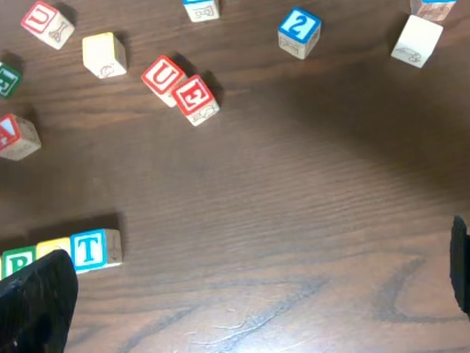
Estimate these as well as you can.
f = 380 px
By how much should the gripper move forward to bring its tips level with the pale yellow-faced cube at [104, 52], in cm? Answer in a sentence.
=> The along-axis distance from the fingertips to the pale yellow-faced cube at [104, 52] works out to 28.1 centimeters.
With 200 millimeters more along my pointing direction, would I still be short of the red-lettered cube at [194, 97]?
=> yes
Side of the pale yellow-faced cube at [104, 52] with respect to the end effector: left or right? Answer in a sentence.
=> For alignment with the pale yellow-faced cube at [104, 52], the direction of travel is left.
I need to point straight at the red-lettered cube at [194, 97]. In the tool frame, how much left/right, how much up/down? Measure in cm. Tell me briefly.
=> It's 5.8 centimeters left and 2.9 centimeters down.
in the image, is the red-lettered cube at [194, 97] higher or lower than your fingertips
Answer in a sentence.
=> The red-lettered cube at [194, 97] is higher in the image.
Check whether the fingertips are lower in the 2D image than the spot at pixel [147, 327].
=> No.
